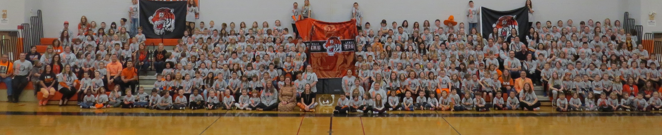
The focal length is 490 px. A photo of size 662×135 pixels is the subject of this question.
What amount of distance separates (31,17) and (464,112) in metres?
14.3

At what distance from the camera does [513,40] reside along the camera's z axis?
14.9 meters

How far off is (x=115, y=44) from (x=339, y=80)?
656 centimetres

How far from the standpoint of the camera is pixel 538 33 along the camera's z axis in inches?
628

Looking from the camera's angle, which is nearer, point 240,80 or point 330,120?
point 330,120

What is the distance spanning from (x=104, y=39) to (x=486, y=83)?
36.6ft

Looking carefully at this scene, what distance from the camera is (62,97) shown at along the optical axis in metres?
12.2

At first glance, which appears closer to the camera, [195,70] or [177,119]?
[177,119]

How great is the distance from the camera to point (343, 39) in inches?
574

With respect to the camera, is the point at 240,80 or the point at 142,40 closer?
the point at 240,80

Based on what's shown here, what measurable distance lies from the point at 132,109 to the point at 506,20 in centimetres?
1239

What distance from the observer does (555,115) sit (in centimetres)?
1042

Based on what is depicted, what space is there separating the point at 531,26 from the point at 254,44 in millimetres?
9563

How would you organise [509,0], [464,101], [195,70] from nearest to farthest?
1. [464,101]
2. [195,70]
3. [509,0]

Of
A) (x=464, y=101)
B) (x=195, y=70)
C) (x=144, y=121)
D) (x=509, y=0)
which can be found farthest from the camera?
(x=509, y=0)

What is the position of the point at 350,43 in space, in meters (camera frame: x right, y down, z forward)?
(0.57, -0.72, 14.35)

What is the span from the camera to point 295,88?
37.9 feet

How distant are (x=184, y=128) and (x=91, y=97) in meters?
4.67

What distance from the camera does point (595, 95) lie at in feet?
39.6

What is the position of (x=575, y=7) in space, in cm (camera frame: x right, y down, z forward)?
(870, -211, 1725)

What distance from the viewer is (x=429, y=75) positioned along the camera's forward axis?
40.9 feet

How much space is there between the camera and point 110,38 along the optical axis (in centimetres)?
1507

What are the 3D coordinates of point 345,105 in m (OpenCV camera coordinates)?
(0.33, 0.85, 10.88)
